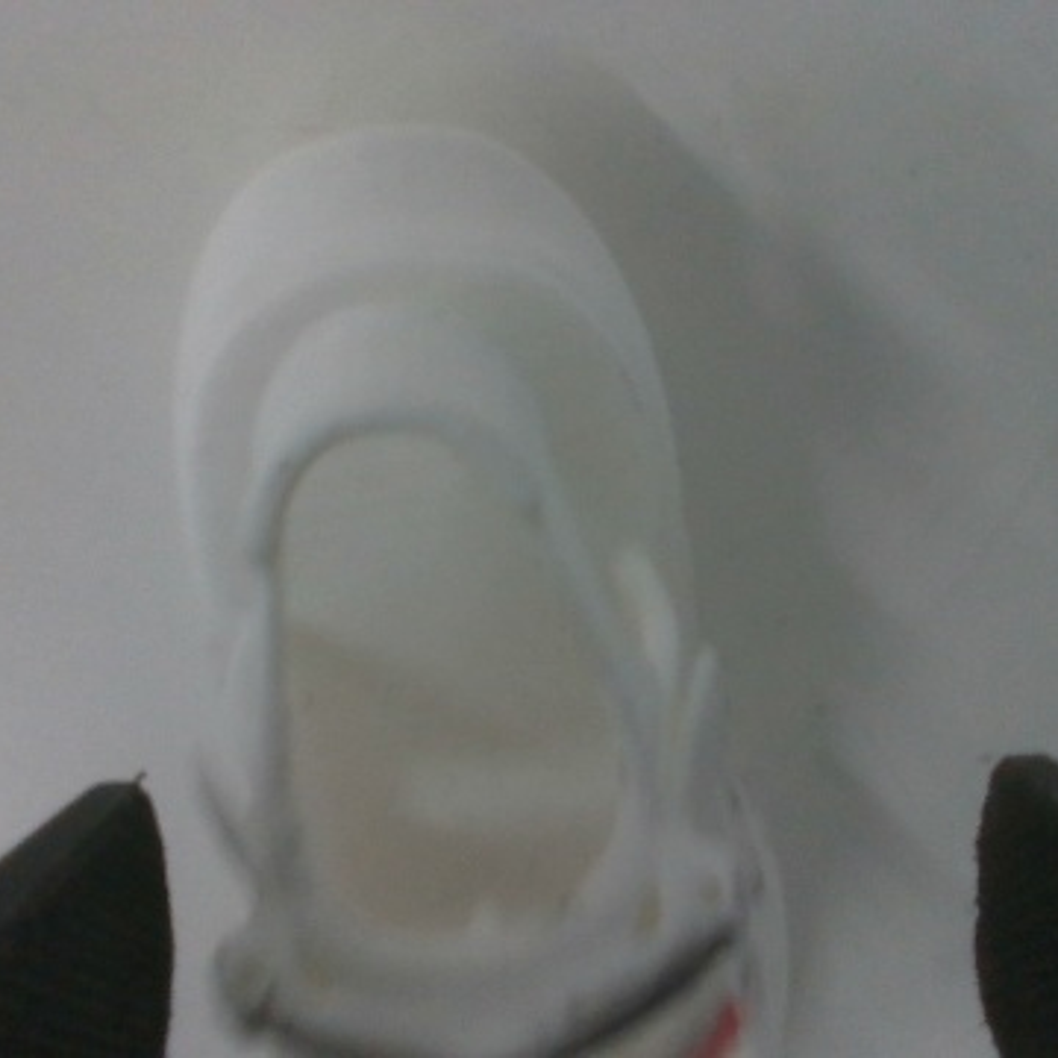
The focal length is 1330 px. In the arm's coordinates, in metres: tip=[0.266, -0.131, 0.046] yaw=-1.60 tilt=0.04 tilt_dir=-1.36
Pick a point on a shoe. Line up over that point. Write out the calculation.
Shoe: at (442, 559)
Going straight down, the gripper lands at: (561, 682)
Offset right in the picture ≈ -0.012 m
Offset up in the picture ≈ 0.016 m
Picture right, in the arm's axes = (cos(yaw), sin(yaw)) = (cos(-1.60), sin(-1.60)) = (-0.029, -1.000)
Picture up, in the arm's axes = (-sin(yaw), cos(yaw)) = (1.000, -0.029)
Move = offset right × picture right + offset up × picture up = -0.012 × (-0.029, -1.000) + 0.016 × (1.000, -0.029) = (0.016, 0.012) m
New position = tip + move = (0.266, -0.131) + (0.016, 0.012) = (0.282, -0.119) m
Distance to move = √(0.016² + 0.012²) = 0.02000 m
Lined up before the move (within 0.02 m)? 0.02000 ≥ 0.02, so no
